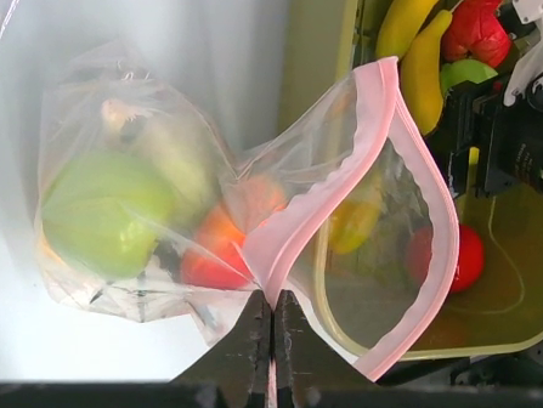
Which has the larger distance to the camera, point (423, 353) or point (526, 383)? Tell me briefly. Point (526, 383) sits farther back.
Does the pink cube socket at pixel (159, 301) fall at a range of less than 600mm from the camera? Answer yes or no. I can't find the pink cube socket in this picture.
I'd like the distance from the camera to the green apple at pixel (105, 207). Tell me briefly. Roughly 348mm from the viewpoint.
